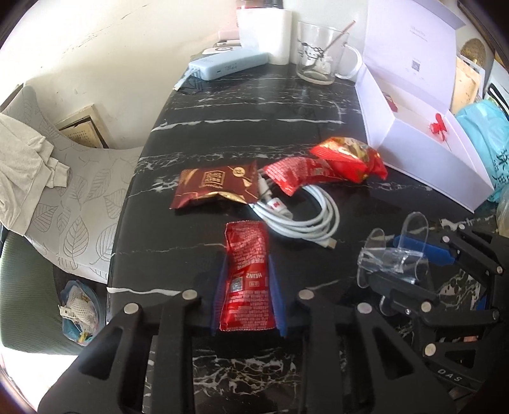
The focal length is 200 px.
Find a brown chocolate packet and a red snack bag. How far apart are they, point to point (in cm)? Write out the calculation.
Brown chocolate packet: at (216, 186), depth ≈ 14.6 cm
Red snack bag: at (350, 158), depth ≈ 13.5 cm
Gap in the image plane ≈ 10.6 cm
Depth gap = 14.6 - 13.5 = 1.1 cm
Distance = √(gap in the image plane² + depth gap²) = √(10.6² + 1.1²) = 10.7 cm
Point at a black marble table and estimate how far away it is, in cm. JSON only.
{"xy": [254, 105], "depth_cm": 23.2}
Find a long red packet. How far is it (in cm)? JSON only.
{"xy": [296, 174], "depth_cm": 13.9}
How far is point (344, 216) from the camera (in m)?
0.148
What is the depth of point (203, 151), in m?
0.187
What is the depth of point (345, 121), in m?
0.220
